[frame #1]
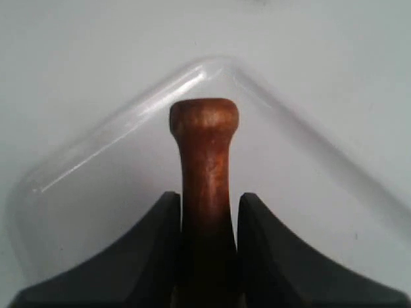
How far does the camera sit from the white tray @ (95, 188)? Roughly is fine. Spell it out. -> Nine inches
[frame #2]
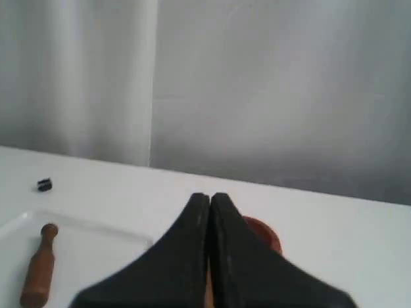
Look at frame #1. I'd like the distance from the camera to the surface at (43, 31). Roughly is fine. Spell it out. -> Thirteen inches
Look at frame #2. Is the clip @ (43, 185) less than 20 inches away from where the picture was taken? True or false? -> False
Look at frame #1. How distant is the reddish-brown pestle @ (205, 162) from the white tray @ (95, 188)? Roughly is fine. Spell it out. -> Six inches
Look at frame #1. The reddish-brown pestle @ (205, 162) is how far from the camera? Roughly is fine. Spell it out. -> Four inches
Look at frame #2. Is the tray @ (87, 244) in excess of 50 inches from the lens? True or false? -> False
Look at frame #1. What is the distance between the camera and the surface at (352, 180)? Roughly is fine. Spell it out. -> Eight inches
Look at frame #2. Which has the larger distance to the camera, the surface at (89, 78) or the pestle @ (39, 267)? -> The surface at (89, 78)
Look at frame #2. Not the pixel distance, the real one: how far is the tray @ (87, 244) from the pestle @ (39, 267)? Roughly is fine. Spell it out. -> Four inches
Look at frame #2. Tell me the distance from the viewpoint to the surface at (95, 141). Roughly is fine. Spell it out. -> Thirty-three inches
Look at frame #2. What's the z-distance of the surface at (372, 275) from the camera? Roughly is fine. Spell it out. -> Nineteen inches
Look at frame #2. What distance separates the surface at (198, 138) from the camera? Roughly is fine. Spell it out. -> Thirty-two inches
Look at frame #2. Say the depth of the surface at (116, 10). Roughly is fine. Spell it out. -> Twenty-eight inches
